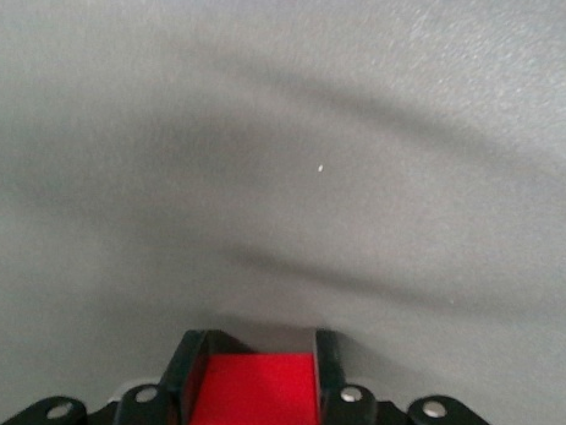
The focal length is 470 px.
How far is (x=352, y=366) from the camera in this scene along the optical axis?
160 millimetres

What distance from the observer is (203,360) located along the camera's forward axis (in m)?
0.15

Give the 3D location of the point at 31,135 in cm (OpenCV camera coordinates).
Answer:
(-8.1, -2.5, 15.1)

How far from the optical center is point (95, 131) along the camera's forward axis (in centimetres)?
14.9

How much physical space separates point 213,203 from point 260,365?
5.4cm

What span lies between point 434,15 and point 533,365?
115mm

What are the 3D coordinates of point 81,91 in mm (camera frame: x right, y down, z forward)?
(-64, -38, 147)

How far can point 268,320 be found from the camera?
6.25 inches

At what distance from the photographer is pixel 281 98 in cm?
14.3

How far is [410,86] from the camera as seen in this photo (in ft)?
0.46

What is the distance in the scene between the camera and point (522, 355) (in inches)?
6.10

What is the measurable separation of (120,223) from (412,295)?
9.8 cm

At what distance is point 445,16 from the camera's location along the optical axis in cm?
13.5

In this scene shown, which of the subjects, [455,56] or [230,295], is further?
[230,295]

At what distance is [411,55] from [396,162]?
32 mm

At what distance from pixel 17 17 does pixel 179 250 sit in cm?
8.8

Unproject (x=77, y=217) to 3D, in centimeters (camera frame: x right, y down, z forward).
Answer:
(-6.8, 0.2, 15.6)

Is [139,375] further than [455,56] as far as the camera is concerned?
Yes

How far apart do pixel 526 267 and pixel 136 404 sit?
120 millimetres

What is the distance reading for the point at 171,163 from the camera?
150 millimetres
